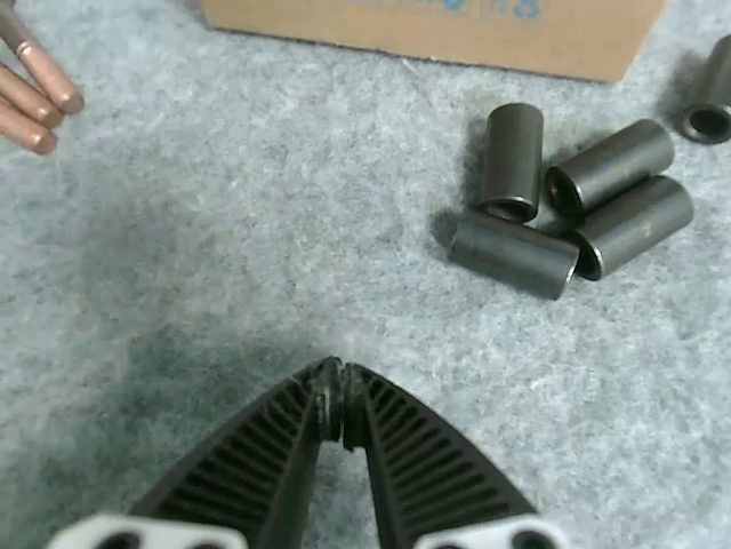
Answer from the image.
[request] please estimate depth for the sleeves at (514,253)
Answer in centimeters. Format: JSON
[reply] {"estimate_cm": 14.9}
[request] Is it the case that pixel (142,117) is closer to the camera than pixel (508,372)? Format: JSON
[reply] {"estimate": false}
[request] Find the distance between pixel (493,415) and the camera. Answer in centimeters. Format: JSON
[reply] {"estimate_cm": 13.7}
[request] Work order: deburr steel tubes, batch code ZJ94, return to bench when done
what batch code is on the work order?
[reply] ZJ94
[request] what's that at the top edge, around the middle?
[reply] Part of a cardboard box
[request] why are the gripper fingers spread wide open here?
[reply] They aren't, the fingertips are nearly touching.
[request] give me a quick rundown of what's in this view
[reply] A black gripper with ribbed fingers points up from the bottom edge over a grey, felt-like surface. Dark metal tubes lie on the right, most of them bunched together, and a few copper-coloured rods poke in at the upper left. Part of a brown cardboard box with blue print shows along the top.
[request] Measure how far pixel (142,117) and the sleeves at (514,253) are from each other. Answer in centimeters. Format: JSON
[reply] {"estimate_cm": 13.2}
